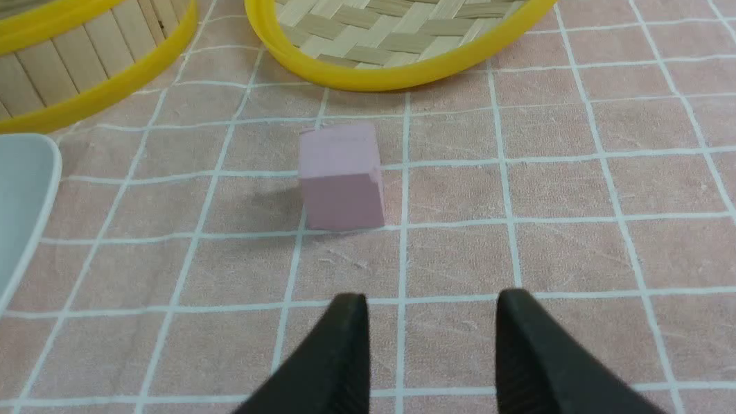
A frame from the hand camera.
### How about the pink cube at (340, 177), does it exceed 20 millimeters across?
A) Yes B) No
A

### Need depth of the pink cube at (340, 177) from the camera.
A) 129 millimeters B) 266 millimeters
B

